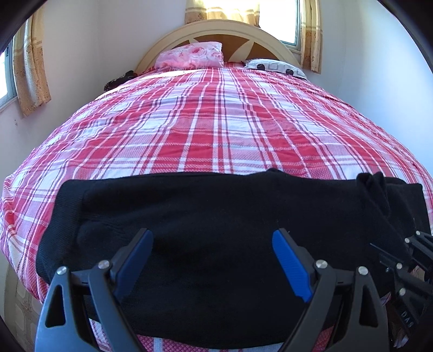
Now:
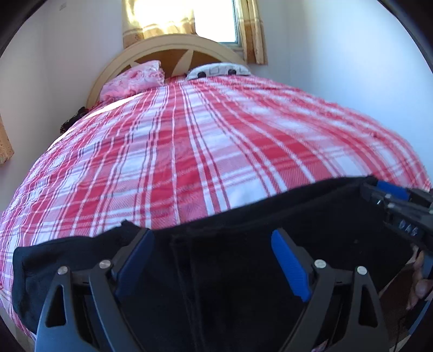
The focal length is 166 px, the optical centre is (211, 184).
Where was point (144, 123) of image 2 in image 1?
[229, 94]
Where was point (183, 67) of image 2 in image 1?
[241, 56]
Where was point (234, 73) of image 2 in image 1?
[291, 73]
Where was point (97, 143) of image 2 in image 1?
[178, 98]
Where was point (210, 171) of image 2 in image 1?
[323, 150]
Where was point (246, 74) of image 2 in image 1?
[302, 77]
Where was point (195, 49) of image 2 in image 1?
[256, 42]
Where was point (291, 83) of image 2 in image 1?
[338, 96]
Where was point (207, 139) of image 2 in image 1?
[304, 124]
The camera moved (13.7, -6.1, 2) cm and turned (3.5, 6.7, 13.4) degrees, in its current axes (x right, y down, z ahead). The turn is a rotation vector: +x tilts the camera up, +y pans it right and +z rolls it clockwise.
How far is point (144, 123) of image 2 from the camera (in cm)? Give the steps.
Match in image 1: (229, 94)
Lens distortion: too large to triangulate
Depth by eye ≈ 42.9 cm
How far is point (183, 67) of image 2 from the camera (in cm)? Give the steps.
Match in image 1: (241, 56)
Lens distortion: too large to triangulate
Depth by eye ≈ 139.9 cm
